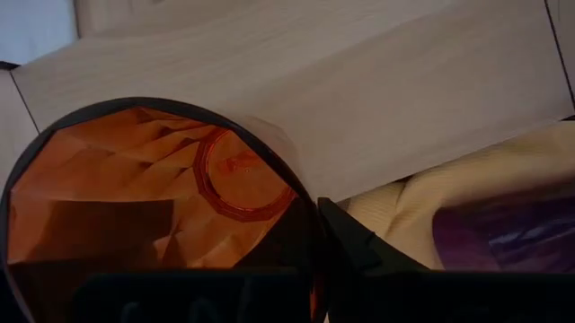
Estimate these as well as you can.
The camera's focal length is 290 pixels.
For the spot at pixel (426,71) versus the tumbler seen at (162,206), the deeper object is the spot at pixel (426,71).
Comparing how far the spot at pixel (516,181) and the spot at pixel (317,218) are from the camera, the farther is the spot at pixel (516,181).
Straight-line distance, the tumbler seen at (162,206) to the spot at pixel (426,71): 214 mm.
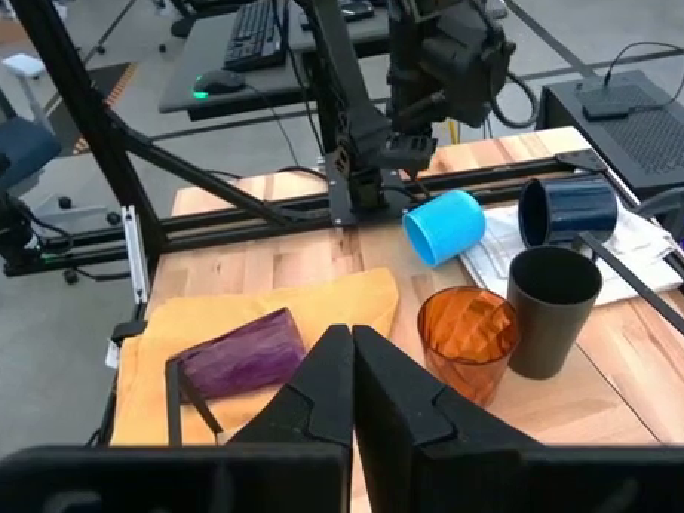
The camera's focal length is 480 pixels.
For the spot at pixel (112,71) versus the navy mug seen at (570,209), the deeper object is the spot at pixel (112,71).
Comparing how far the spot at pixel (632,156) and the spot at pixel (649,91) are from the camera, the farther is the spot at pixel (649,91).
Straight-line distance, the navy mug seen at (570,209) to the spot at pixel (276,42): 825 mm.
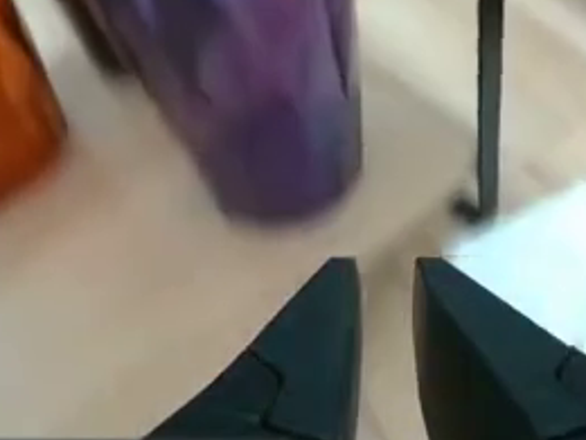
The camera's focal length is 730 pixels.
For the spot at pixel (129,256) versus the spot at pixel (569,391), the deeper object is the spot at pixel (129,256).
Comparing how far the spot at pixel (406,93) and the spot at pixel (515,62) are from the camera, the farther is the spot at pixel (515,62).
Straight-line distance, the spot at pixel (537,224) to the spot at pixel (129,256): 166 mm.
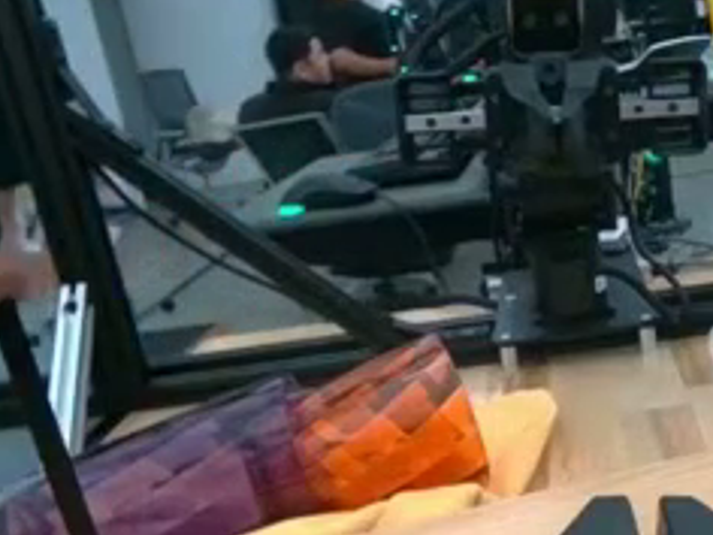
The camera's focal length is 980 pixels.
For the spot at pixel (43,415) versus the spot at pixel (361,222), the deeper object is the spot at pixel (361,222).
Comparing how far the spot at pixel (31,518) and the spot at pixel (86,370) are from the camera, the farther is the spot at pixel (86,370).
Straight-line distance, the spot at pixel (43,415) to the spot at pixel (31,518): 110 mm.
